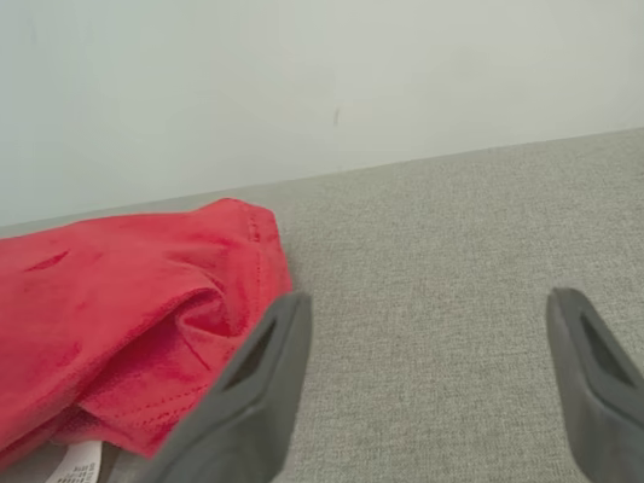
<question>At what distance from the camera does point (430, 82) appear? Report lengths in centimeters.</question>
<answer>about 59.2 centimeters</answer>
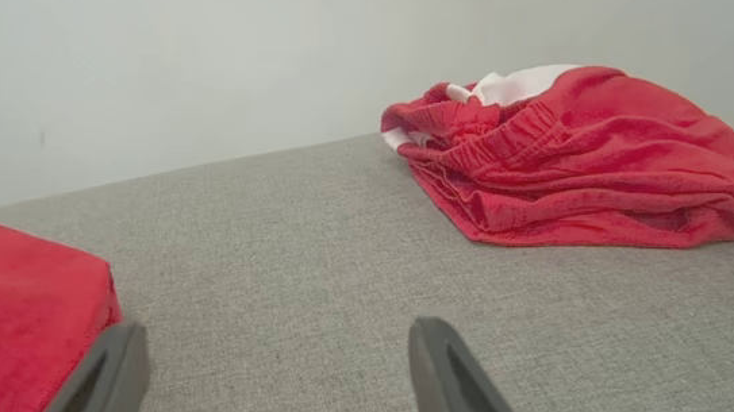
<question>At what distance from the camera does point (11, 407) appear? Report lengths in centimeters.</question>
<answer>about 17.6 centimeters</answer>
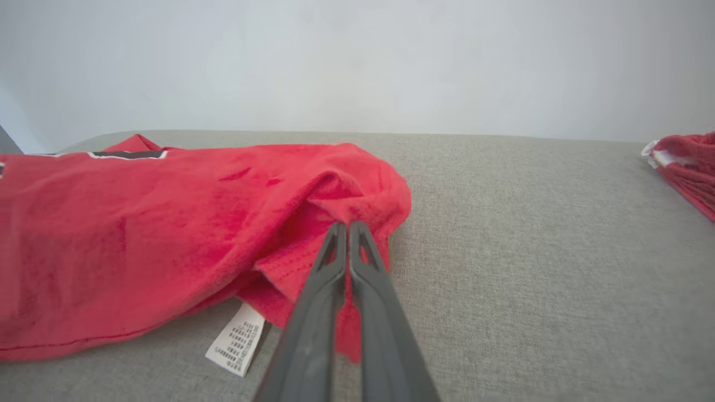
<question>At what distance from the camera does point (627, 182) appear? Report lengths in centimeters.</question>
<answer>about 22.3 centimeters</answer>
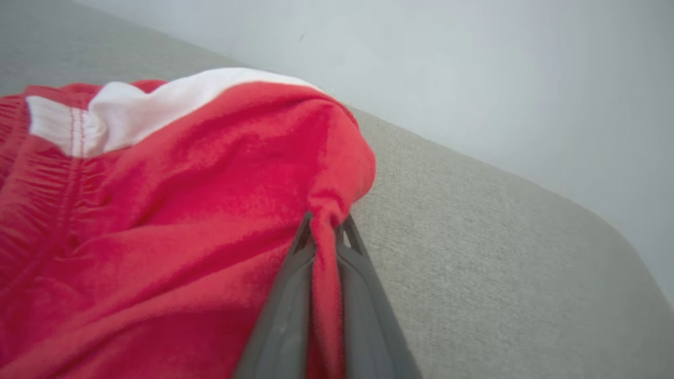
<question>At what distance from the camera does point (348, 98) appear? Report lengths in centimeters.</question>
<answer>about 41.6 centimeters</answer>
